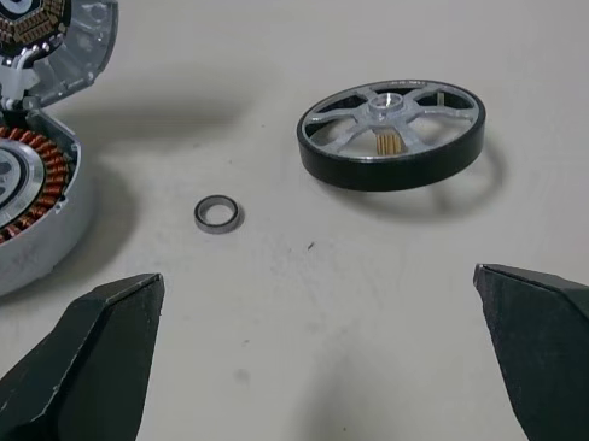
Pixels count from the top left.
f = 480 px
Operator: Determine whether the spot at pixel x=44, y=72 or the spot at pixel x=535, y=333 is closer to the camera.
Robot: The spot at pixel x=535, y=333.
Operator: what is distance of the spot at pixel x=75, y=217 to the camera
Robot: 18.4 cm.
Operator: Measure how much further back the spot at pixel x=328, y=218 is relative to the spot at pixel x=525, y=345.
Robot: 12.7 cm.
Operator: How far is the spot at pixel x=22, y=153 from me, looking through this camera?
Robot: 19.4 cm.
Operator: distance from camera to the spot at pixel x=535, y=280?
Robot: 8.5 cm.
